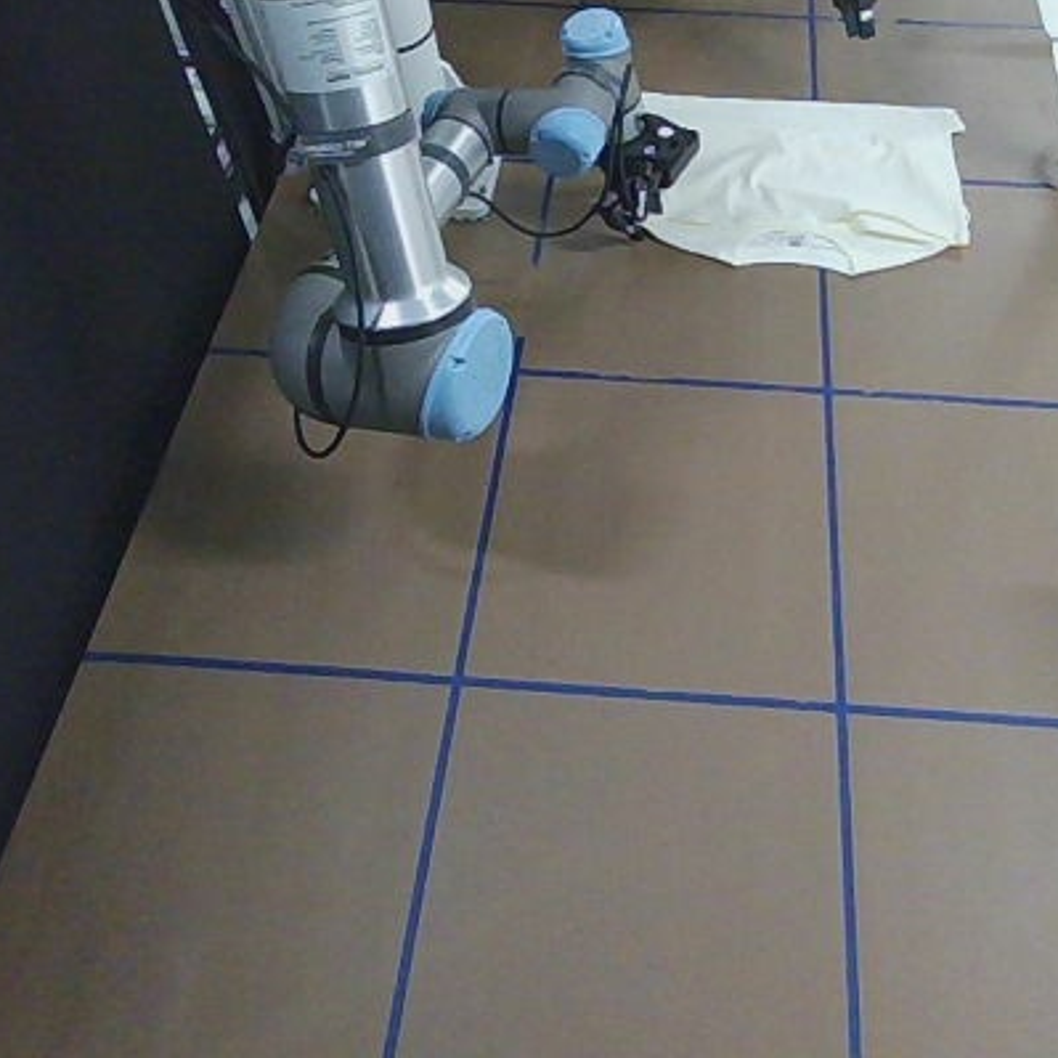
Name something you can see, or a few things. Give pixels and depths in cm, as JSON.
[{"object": "cream long-sleeve cat shirt", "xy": [841, 186], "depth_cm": 144.9}]
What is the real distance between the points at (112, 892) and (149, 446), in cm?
51.9
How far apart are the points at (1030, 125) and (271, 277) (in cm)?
115.4
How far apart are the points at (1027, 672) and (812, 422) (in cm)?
37.2
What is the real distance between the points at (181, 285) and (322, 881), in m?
0.770
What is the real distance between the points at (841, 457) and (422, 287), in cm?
59.3
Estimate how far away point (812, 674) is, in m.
1.026
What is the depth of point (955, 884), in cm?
91.1
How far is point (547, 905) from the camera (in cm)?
90.0
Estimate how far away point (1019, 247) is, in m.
1.384
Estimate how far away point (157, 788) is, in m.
0.958
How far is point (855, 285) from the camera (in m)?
1.342
